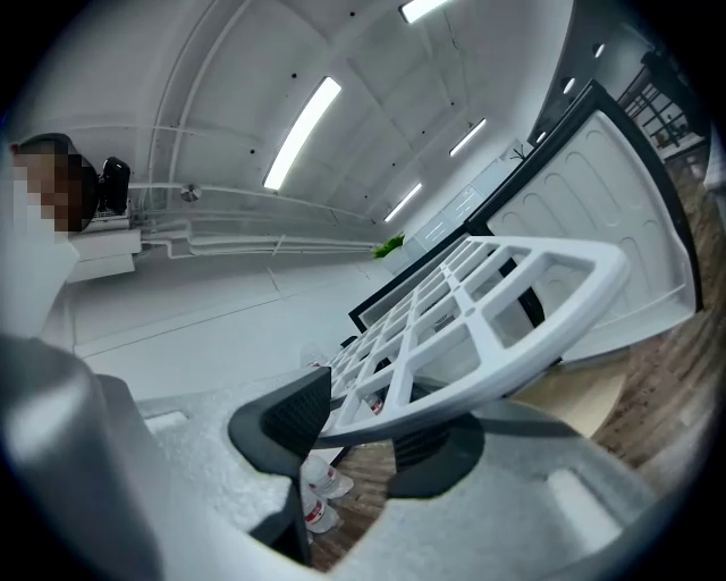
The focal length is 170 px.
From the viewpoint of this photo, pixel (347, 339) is 257.3 cm away.
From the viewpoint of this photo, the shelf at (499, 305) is 6.7 cm away.
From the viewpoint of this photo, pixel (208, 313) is 162.6 cm away.
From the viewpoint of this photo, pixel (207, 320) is 157.4 cm away.
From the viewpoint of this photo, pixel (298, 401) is 6.9 cm away.
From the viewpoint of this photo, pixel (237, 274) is 217.8 cm away.
